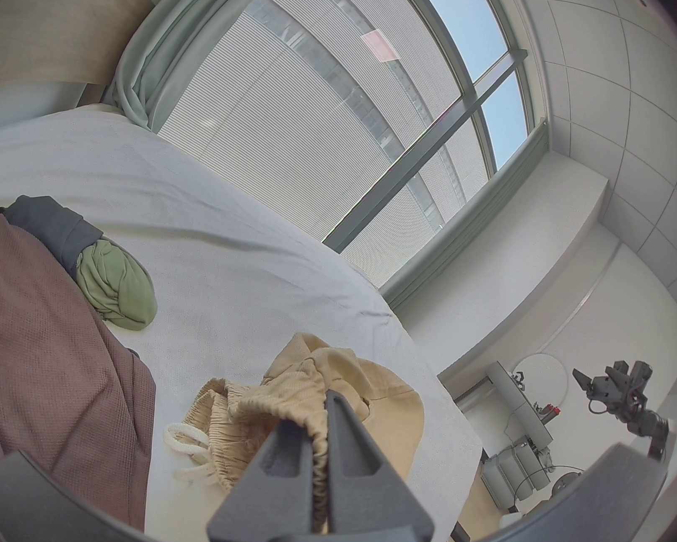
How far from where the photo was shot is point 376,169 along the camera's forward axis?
1.449 m

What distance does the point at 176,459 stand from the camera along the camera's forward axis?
0.445 feet

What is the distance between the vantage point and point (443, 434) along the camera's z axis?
1.975ft

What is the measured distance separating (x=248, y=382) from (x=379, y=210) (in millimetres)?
1437

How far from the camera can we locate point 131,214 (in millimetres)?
300

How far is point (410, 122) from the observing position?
132.0 cm

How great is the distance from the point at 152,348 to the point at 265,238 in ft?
1.911

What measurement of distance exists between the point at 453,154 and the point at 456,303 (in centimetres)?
130.9

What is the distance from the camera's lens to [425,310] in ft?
6.878

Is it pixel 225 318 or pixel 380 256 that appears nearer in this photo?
pixel 225 318

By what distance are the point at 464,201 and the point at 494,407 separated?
7.411 ft

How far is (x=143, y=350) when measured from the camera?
0.191 metres

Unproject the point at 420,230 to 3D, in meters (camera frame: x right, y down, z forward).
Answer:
(0.726, -0.360, 1.864)

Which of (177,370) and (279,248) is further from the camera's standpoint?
(279,248)

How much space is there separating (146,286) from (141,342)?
0.074 meters

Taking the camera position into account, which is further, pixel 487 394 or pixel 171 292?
pixel 487 394

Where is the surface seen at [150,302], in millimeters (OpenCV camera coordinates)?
(-241, 39, 217)

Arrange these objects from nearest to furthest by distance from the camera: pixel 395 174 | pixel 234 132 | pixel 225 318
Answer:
1. pixel 225 318
2. pixel 234 132
3. pixel 395 174

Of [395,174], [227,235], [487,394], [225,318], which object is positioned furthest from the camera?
[487,394]

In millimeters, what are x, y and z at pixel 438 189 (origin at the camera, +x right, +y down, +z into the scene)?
(836, -669, 1680)

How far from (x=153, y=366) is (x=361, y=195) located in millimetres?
1537

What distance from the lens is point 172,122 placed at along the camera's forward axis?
29.06 inches

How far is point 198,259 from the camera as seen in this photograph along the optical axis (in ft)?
1.258
